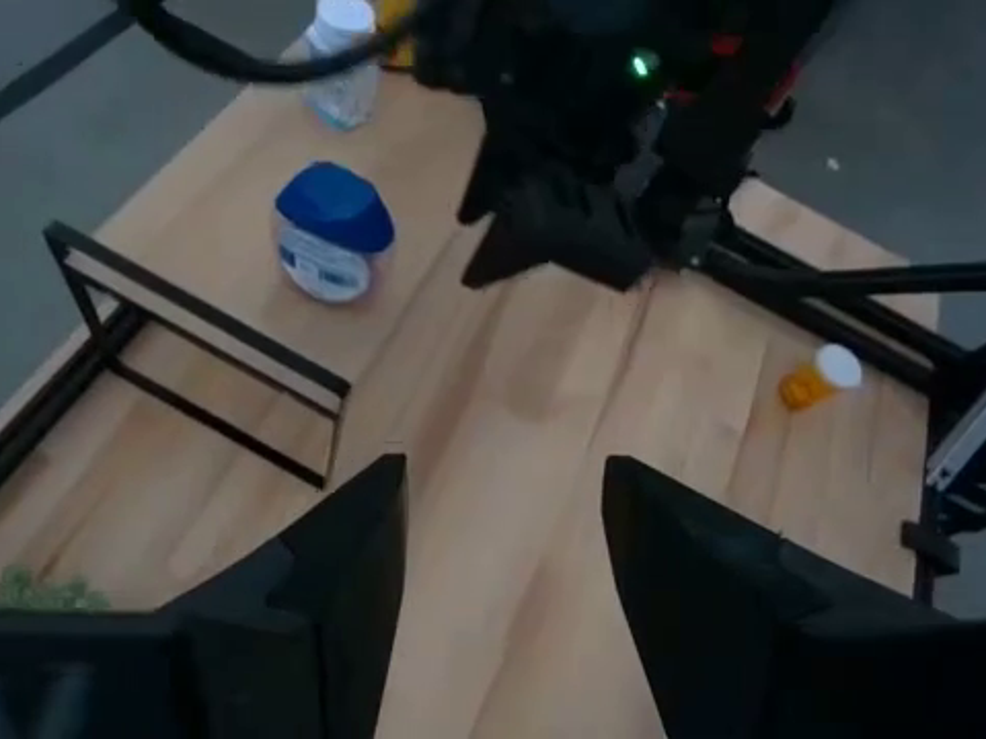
The blue cap: lateral and vertical shift needed to align the TCP? I need it in centimetres. Format: JSON Count left and up as positive.
Answer: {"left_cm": 8, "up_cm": 2}
The white-capped bottle: how far in front of the fingers, along the direction the hand points? I need it in centimetres. Format: JSON
Answer: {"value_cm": 42}
Is the white-capped bottle to the gripper's left or to its right? Format: JSON
Answer: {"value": "left"}
quick one: wrist camera frame, up or down for the fingers to point at the white-capped bottle
Format: JSON
Answer: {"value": "up"}
